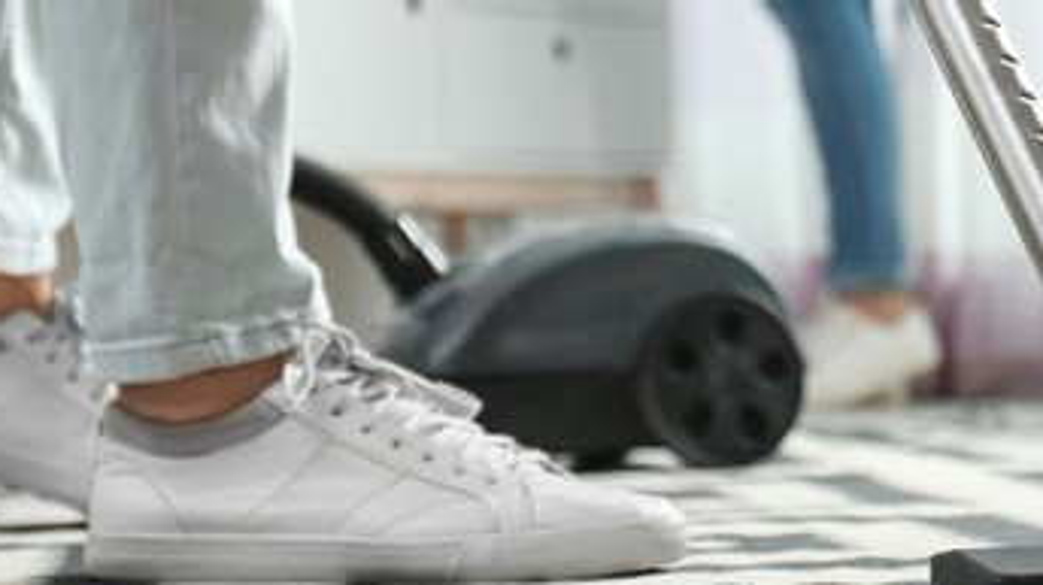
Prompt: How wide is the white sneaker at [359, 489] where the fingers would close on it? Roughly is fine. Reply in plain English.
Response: Something like 0.1 m.

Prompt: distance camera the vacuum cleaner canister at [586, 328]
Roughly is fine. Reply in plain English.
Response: 3.0 m or so.

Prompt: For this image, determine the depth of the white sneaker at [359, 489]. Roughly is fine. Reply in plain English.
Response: Approximately 2.2 m.

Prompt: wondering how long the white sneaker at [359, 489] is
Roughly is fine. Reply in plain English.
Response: Around 0.3 m, longest side.

